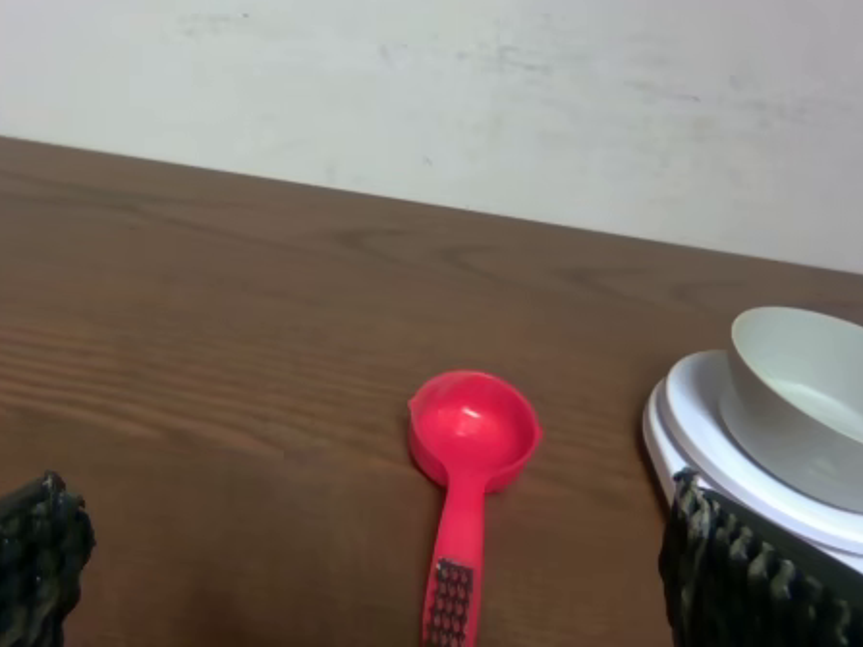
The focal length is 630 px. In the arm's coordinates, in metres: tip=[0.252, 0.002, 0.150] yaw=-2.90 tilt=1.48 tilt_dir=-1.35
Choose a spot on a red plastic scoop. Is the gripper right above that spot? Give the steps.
Red plastic scoop: at (473, 437)
Going straight down, the gripper lands: below the picture
Error right in the picture ≈ 0.070 m
Error up in the picture ≈ 0.181 m
Picture right, in the arm's axes = (cos(yaw), sin(yaw)) = (cos(-2.90), sin(-2.90)) = (-0.971, -0.239)
Picture up, in the arm's axes = (-sin(yaw), cos(yaw)) = (0.239, -0.971)
Move = error right · picture right + error up · picture up = 0.070 · (-0.971, -0.239) + 0.181 · (0.239, -0.971) = (-0.025, -0.192) m
New position = tip + move = (0.252, 0.002) + (-0.025, -0.192) = (0.227, -0.190) m
Length of the move = √((-0.025)² + (-0.192)²) = 0.194 m
Lined up (within 0.02 m)? 0.194 ≥ 0.02, so no
